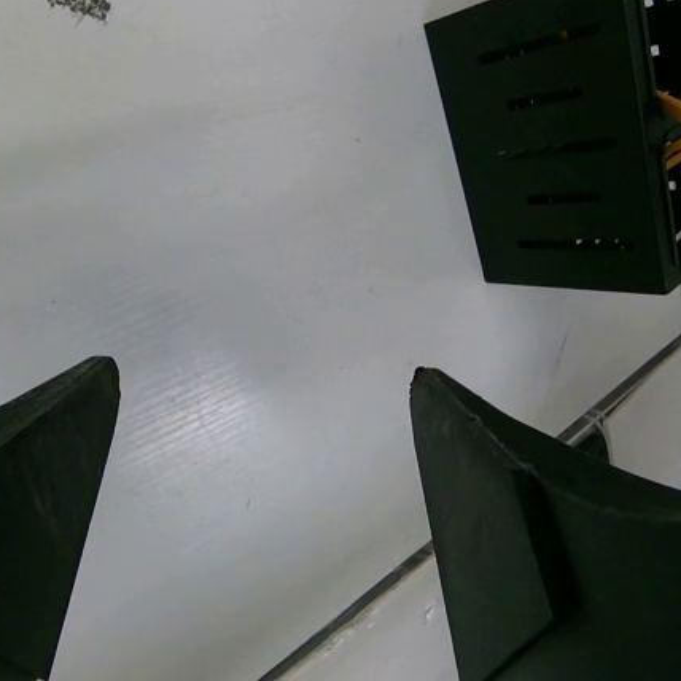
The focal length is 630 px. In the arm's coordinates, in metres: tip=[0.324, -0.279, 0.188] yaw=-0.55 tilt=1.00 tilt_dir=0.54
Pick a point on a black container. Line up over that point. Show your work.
Black container: at (549, 69)
Going straight down, the gripper lands at: (54, 327)
Offset right in the picture ≈ 0.250 m
Offset up in the picture ≈ 0.144 m
Picture right, in the arm's axes = (cos(yaw), sin(yaw)) = (cos(-0.55), sin(-0.55)) = (0.853, -0.523)
Picture up, in the arm's axes = (-sin(yaw), cos(yaw)) = (0.523, 0.853)
Move = offset right * picture right + offset up * picture up = 0.250 * (0.853, -0.523) + 0.144 * (0.523, 0.853) = (0.289, -0.008) m
Target = tip + move = (0.324, -0.279) + (0.289, -0.008) = (0.613, -0.287) m
Distance to move = sqrt(0.289^2 + (-0.008)^2) = 0.289 m
Lined up before the move (within 0.02 m)? 0.289 >= 0.02, so no
